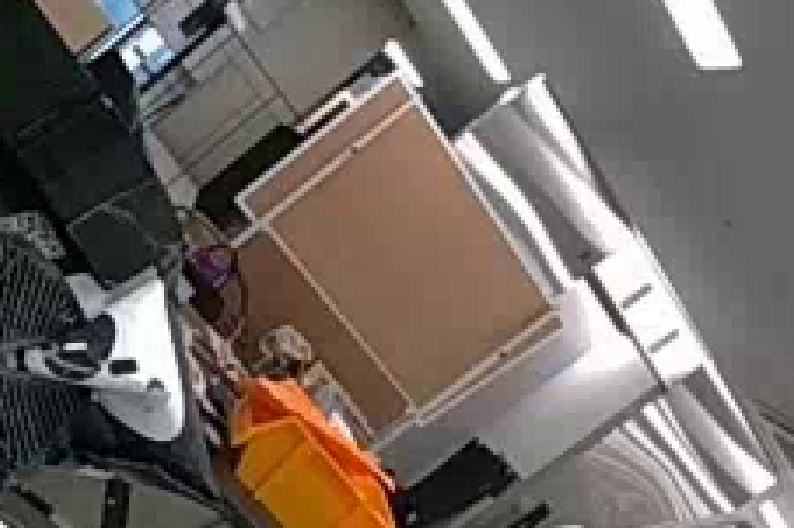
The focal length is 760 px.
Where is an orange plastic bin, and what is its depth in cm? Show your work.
Pixel: (309, 473)
Endpoints: (270, 508), (349, 438)
Span in the image = √((349 − 270)² + (508 − 438)²) = 106 px
Real span ≈ 19.0 cm
Distance from the camera = focal length × real span / span in the image = 760 × 19.0 / 106 = 136.2 cm
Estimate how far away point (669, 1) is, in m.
2.872
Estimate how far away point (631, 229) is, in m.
4.520
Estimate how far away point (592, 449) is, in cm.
508.0
